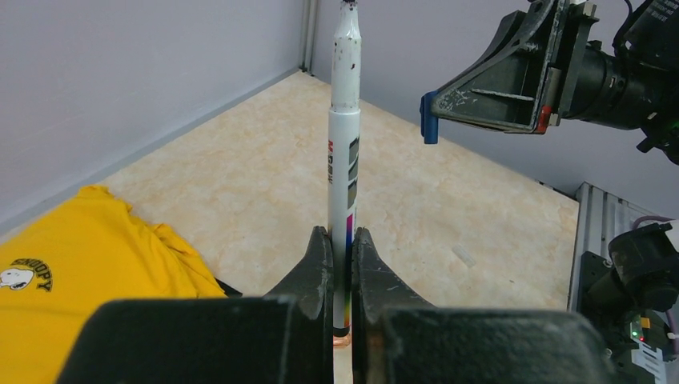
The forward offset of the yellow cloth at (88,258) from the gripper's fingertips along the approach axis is 11.5 cm.
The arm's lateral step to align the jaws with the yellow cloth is 29.8 cm to the left.
